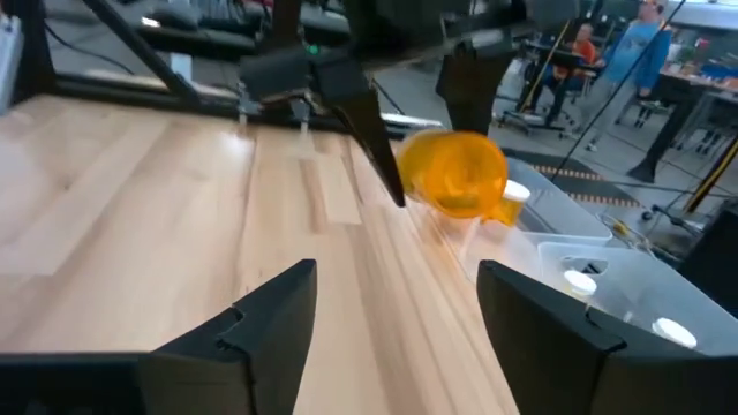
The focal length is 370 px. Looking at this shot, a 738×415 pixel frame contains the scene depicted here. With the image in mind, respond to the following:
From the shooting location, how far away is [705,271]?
5.980 feet

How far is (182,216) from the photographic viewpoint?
0.40 meters

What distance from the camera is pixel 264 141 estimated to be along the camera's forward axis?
0.61 m

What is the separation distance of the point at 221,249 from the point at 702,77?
17.790ft

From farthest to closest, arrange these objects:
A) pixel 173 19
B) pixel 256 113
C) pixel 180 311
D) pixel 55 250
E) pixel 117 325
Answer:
pixel 173 19
pixel 256 113
pixel 55 250
pixel 180 311
pixel 117 325

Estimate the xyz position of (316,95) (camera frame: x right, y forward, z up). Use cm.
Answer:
(-2.6, 18.6, 5.7)

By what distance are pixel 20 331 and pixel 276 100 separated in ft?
0.80

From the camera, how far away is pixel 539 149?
389.0 cm

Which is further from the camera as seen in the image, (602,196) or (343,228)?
(602,196)

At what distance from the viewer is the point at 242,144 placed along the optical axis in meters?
0.58

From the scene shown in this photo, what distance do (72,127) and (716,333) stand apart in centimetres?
75.6

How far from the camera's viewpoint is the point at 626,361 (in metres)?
0.06

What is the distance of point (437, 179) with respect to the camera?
201 mm

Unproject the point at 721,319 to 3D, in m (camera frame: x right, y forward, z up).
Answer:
(0.290, 0.302, -0.091)

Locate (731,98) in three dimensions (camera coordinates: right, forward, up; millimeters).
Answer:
(3659, 3703, 1107)

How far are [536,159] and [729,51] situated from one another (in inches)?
96.08

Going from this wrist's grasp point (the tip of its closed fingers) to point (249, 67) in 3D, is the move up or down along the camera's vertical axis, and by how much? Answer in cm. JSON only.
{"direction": "up", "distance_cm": 8.7}

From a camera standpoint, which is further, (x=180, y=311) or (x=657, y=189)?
(x=657, y=189)

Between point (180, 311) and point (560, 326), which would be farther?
point (180, 311)

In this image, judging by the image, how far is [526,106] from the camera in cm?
457.6

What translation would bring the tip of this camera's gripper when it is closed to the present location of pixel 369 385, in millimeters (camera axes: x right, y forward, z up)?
(-9, 163, -111)

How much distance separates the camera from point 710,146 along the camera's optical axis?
4015 mm

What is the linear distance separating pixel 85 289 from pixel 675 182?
4.89 meters

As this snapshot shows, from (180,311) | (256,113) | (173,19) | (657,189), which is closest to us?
(180,311)

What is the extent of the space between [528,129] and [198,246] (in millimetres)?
4715

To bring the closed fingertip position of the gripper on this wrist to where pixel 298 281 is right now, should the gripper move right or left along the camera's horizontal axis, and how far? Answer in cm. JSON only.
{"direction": "left", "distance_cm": 2.7}

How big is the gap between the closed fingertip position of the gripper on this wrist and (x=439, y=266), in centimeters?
31.9
